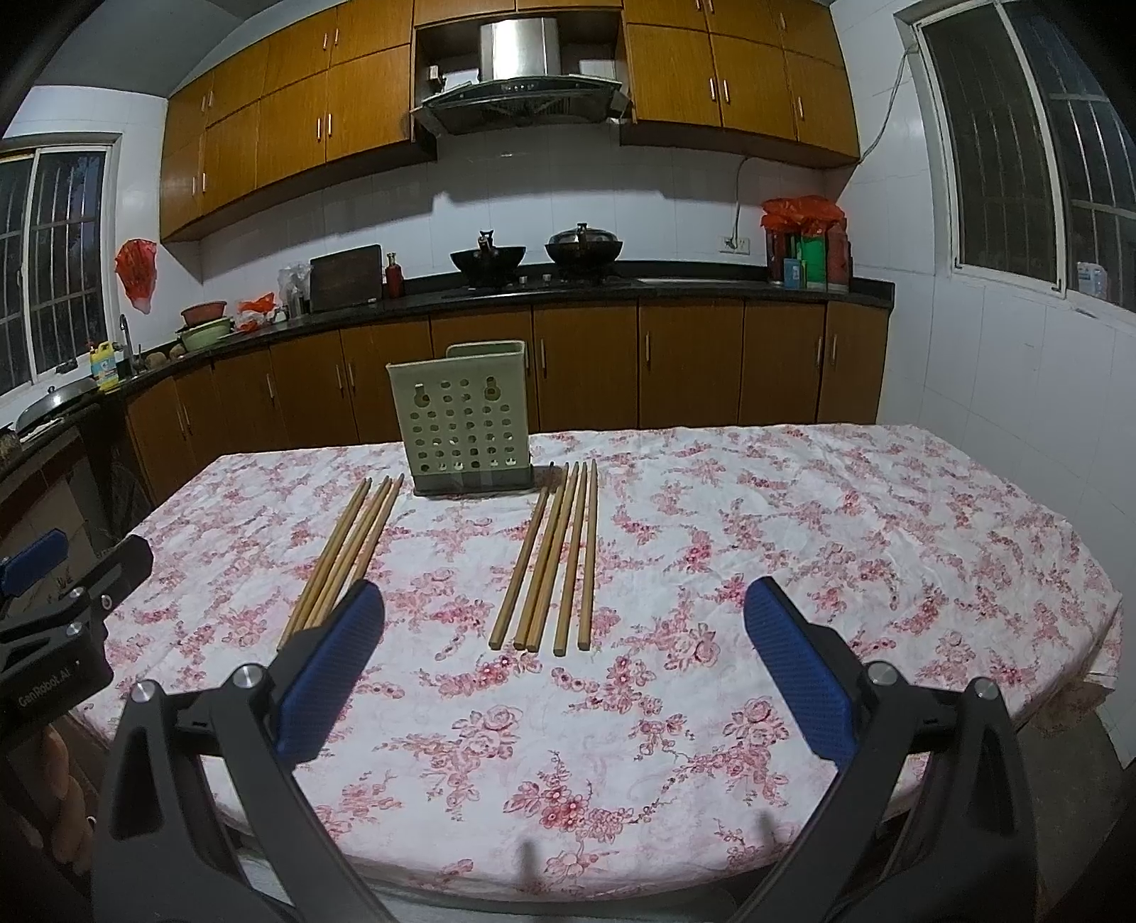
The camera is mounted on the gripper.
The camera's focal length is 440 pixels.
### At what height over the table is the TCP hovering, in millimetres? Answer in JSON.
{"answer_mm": 130}

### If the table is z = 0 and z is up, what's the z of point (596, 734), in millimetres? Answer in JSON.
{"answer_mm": 0}

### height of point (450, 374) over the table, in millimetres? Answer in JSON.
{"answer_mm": 127}

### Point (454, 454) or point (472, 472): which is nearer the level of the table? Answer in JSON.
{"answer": "point (472, 472)"}

